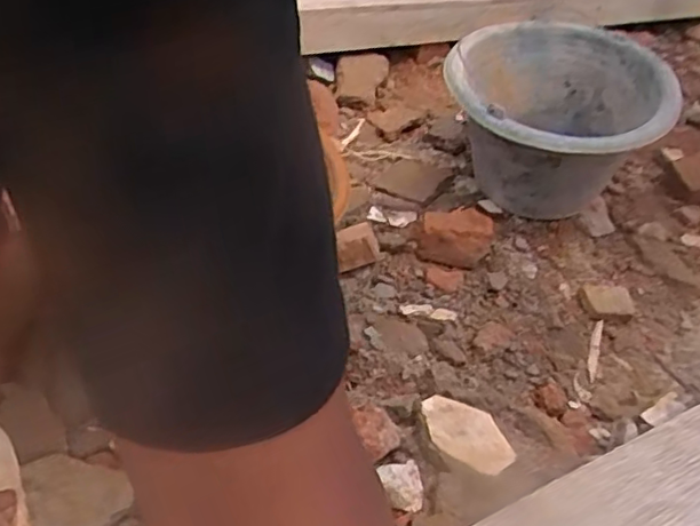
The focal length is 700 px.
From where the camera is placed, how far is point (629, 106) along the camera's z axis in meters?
0.869

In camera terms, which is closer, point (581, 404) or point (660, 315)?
point (581, 404)

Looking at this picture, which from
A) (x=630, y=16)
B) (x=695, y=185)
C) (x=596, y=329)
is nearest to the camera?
(x=596, y=329)

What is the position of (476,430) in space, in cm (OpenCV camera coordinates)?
(10.8, 14.4, 60.1)

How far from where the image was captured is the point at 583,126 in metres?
0.959

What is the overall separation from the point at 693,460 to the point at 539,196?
1.273 ft

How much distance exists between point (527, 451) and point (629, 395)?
0.162m

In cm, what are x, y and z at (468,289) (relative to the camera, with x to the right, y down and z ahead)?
(12.9, 2.9, 76.5)

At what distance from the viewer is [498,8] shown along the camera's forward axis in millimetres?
1240

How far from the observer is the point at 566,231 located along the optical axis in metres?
0.903

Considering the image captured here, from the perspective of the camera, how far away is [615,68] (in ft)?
2.851

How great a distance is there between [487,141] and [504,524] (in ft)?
1.641

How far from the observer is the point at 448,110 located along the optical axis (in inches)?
43.84

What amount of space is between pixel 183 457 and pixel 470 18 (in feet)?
3.743

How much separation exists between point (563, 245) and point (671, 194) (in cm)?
24.2

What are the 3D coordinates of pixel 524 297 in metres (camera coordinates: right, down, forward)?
(0.188, 0.038, 0.757)

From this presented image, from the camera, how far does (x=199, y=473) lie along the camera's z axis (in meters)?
0.191

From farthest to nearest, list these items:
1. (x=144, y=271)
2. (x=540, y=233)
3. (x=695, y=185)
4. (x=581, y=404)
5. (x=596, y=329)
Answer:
(x=695, y=185) > (x=540, y=233) > (x=596, y=329) > (x=581, y=404) > (x=144, y=271)

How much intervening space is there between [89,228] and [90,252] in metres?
0.016

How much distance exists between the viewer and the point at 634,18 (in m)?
1.499

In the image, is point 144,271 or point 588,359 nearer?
point 144,271

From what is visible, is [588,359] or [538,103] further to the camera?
[538,103]

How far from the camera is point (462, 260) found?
78.5 cm
